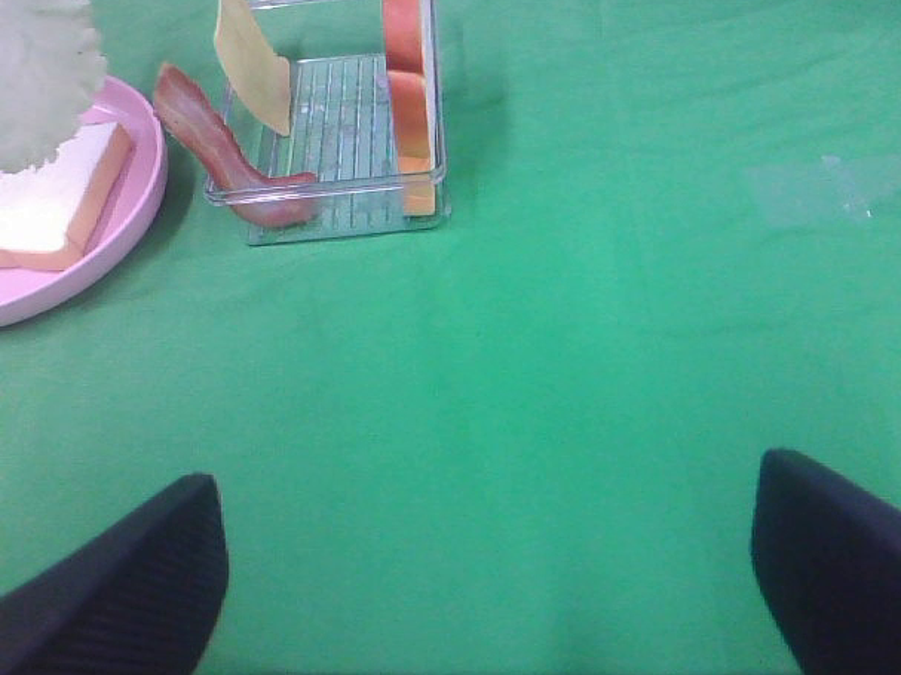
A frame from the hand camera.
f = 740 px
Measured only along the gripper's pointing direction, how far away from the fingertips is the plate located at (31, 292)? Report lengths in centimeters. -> 28.3
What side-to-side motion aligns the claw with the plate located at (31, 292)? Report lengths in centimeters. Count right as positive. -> -23.1
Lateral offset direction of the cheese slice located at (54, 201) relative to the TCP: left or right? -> left
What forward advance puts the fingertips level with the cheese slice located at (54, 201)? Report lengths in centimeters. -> 33.1
